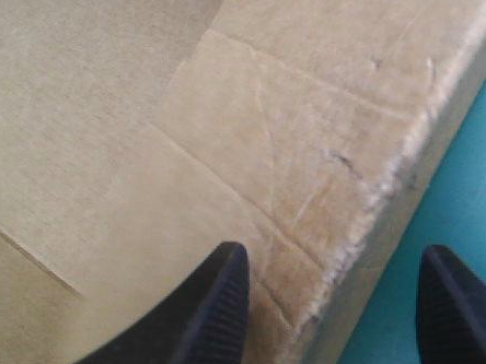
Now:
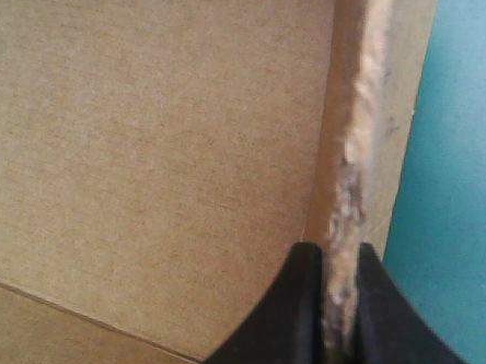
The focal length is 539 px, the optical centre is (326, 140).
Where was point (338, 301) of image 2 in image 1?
moved
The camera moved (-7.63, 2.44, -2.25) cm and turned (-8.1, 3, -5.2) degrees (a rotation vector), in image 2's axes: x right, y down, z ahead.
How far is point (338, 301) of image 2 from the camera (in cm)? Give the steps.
Match in image 1: it moved, so can't triangulate
Depth by eye ≈ 10.1 cm
